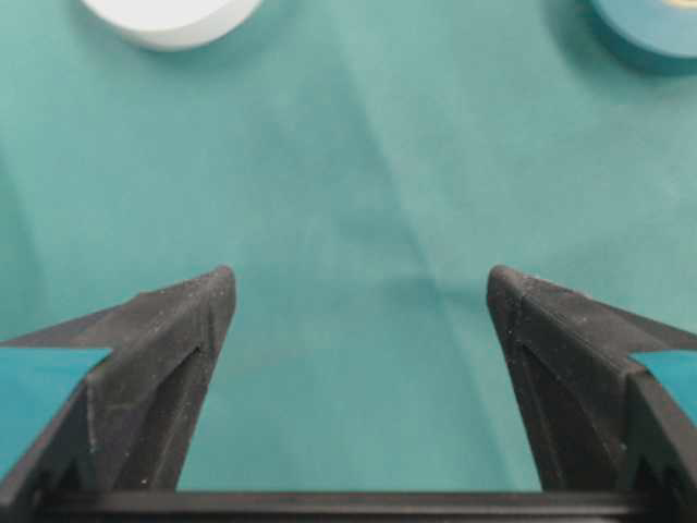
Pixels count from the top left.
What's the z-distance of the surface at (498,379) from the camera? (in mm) Looks like 242mm.
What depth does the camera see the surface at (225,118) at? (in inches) Maybe 10.4in.
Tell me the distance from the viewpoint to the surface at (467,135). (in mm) 254mm or so.
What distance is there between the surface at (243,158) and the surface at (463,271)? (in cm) It comes to 9.2cm.
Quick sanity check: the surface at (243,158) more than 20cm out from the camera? yep
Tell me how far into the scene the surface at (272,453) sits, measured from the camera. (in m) About 0.247m.
